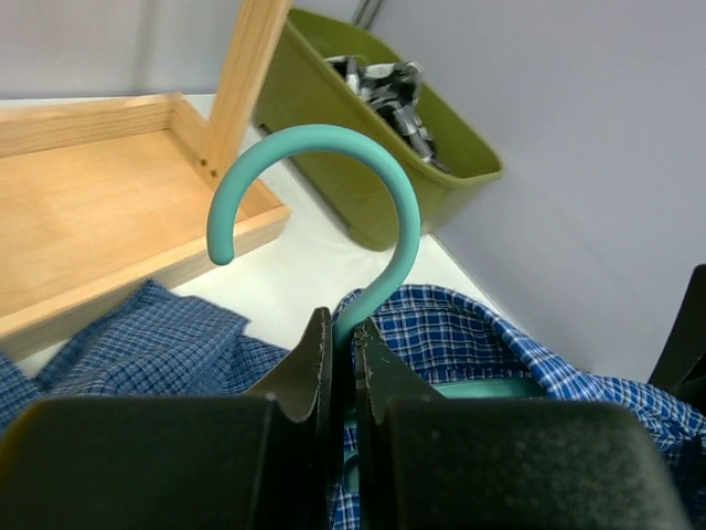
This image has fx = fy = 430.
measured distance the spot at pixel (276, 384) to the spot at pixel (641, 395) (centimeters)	15
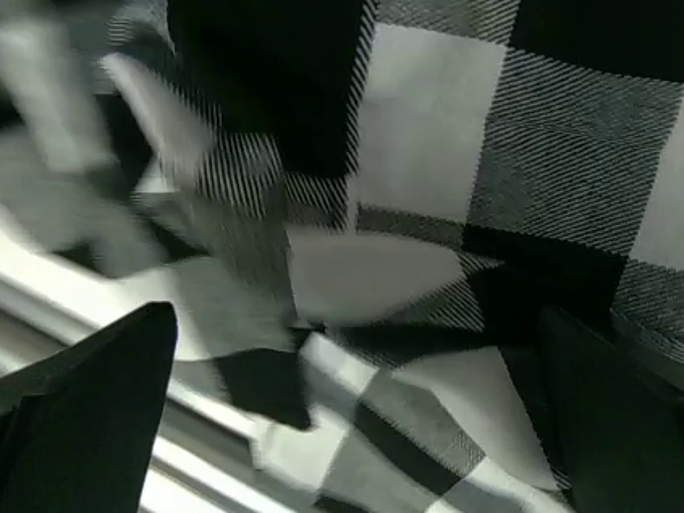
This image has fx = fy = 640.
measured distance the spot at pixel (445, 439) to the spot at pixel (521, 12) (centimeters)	12
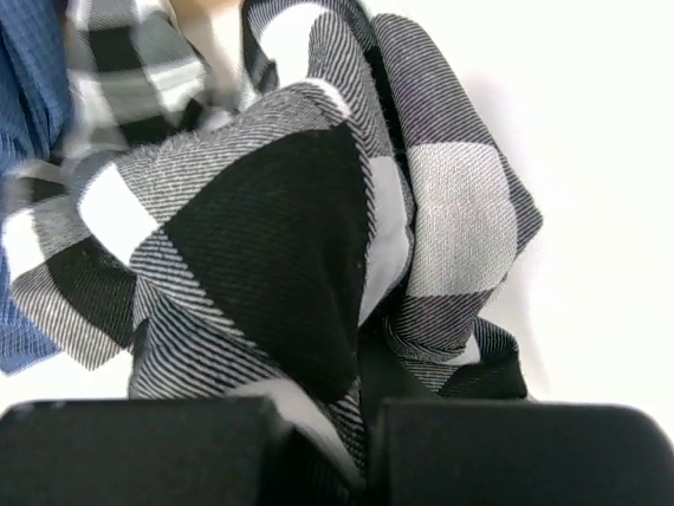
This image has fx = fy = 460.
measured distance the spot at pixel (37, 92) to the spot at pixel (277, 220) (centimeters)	39
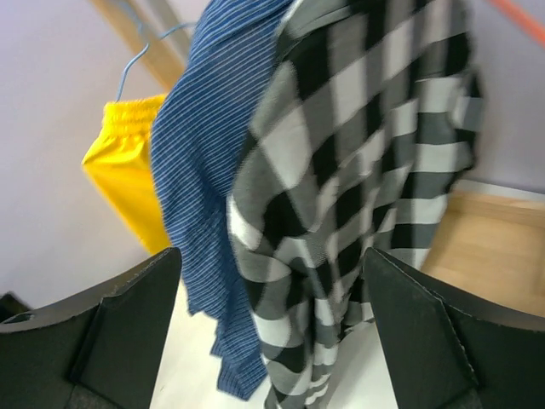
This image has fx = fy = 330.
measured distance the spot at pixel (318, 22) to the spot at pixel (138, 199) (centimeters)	46
